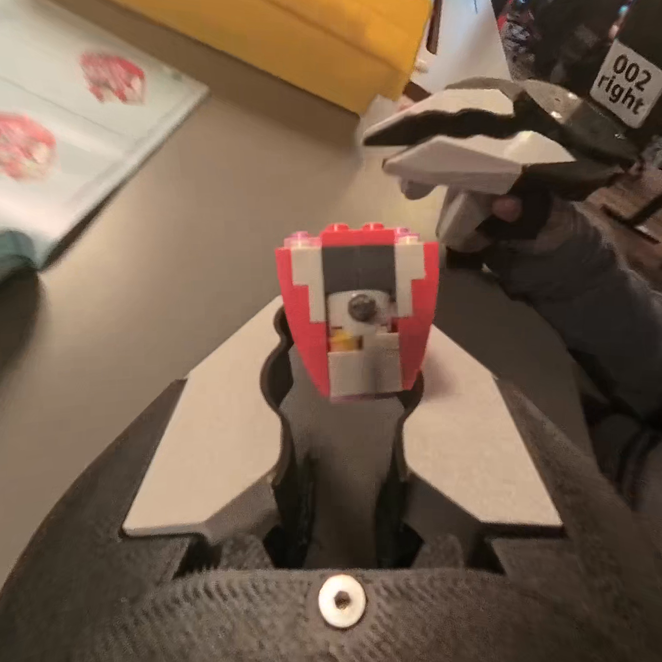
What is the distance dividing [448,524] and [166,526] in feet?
0.155

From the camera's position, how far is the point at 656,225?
10.797ft

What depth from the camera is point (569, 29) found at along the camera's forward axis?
346.9cm

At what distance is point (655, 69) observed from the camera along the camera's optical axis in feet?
0.636

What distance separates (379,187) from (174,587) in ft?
1.001

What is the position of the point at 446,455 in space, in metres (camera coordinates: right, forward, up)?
(0.023, 0.073, -0.024)

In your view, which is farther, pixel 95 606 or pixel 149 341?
pixel 149 341

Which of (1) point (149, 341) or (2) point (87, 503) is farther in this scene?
(1) point (149, 341)

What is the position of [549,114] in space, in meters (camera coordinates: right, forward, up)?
(0.120, 0.207, 0.117)

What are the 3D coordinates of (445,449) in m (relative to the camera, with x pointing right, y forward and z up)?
(0.023, 0.075, -0.024)

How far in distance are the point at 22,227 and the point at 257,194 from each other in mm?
121

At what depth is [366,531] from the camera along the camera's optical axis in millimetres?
153

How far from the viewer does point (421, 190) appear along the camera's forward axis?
0.234 meters

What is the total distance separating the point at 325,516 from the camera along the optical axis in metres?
0.150

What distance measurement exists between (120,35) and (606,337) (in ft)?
1.386

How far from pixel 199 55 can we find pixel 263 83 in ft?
0.165

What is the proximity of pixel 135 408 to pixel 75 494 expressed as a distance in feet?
0.270

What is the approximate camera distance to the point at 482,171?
0.173m

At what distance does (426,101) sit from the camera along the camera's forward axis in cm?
18.7

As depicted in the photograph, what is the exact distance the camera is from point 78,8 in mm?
270
